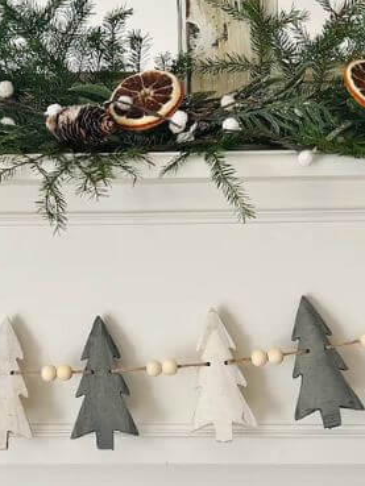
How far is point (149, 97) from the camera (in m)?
0.751
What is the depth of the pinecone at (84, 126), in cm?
74.6
